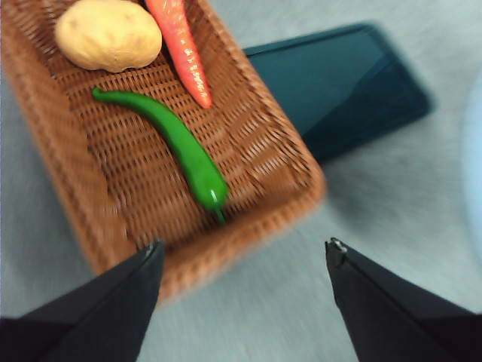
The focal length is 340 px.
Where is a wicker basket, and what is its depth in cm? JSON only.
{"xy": [67, 173], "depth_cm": 24.8}
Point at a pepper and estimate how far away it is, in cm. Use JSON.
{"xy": [181, 146], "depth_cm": 30.9}
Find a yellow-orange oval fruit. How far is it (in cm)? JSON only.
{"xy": [110, 34], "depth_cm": 30.7}
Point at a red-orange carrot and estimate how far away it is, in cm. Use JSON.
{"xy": [184, 53], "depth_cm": 34.3}
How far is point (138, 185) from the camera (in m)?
0.312
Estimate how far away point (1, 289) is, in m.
0.264
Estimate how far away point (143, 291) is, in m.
0.107
